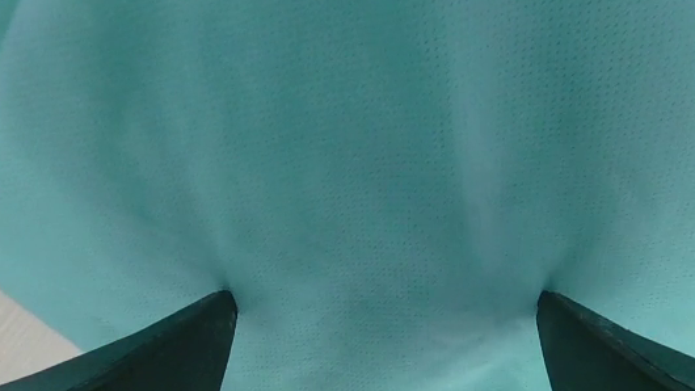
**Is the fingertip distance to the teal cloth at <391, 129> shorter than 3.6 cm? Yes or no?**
No

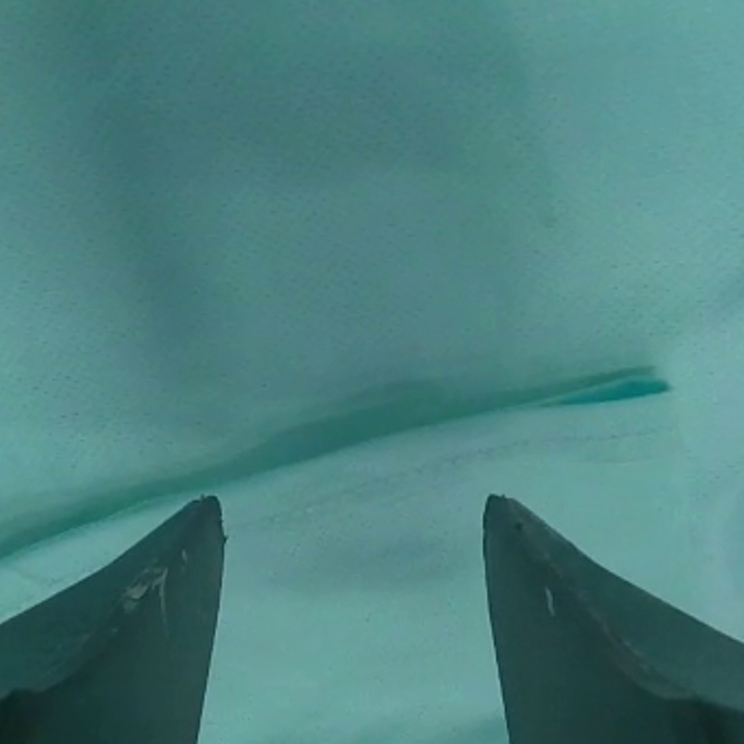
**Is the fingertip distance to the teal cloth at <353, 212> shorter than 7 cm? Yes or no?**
Yes

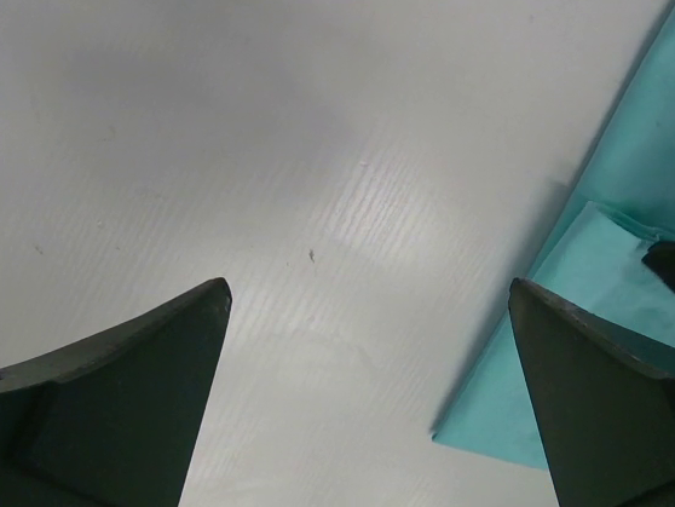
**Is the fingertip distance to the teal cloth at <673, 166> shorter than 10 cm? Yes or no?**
No

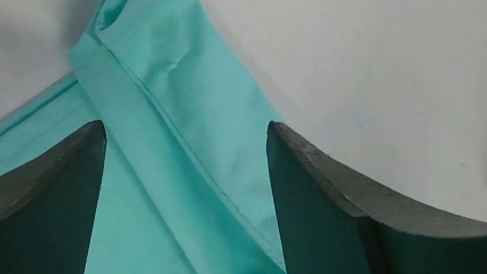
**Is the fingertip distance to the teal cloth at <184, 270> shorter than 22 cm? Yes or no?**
Yes

